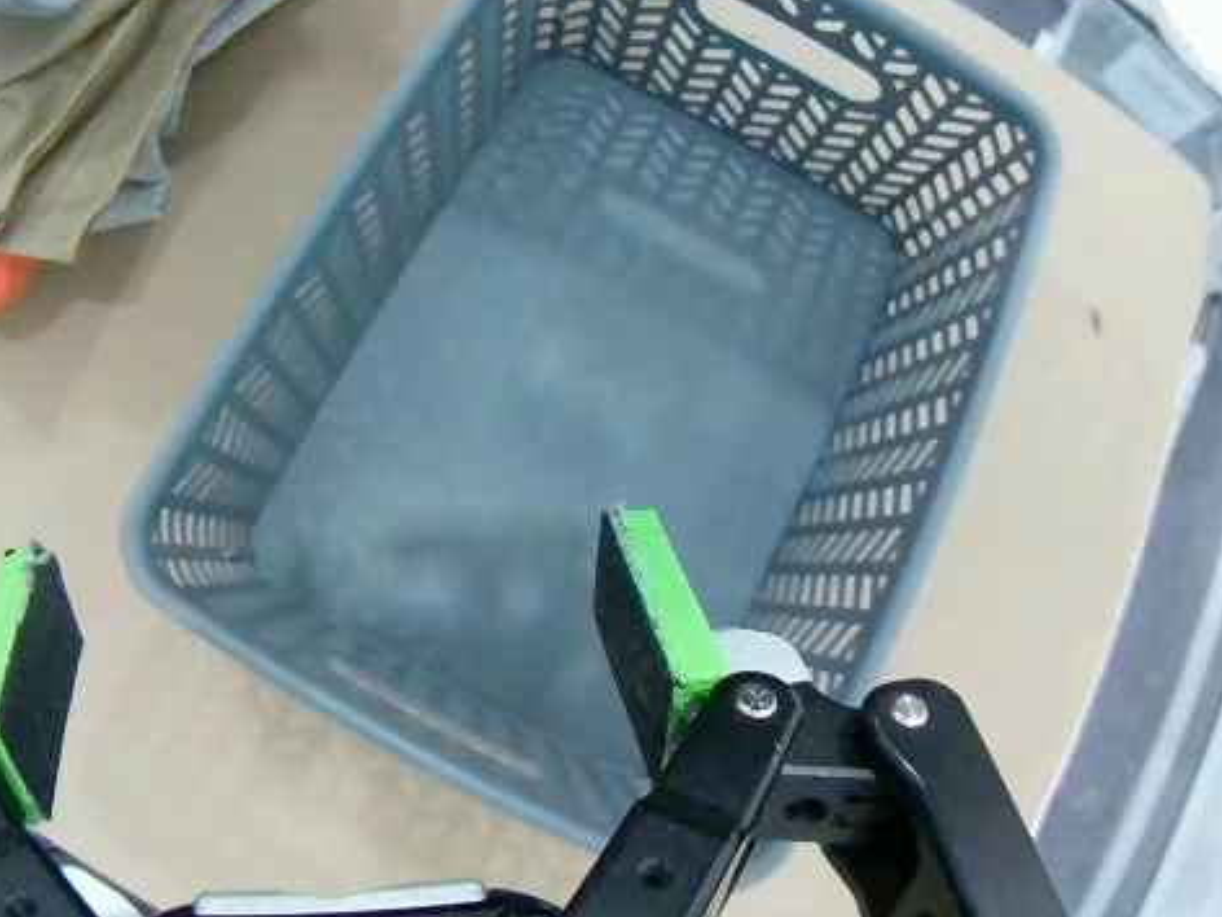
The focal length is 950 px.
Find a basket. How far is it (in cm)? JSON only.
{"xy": [674, 239], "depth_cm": 42.5}
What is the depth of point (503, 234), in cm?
41.9
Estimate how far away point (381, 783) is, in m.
0.358
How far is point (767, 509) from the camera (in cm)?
39.6
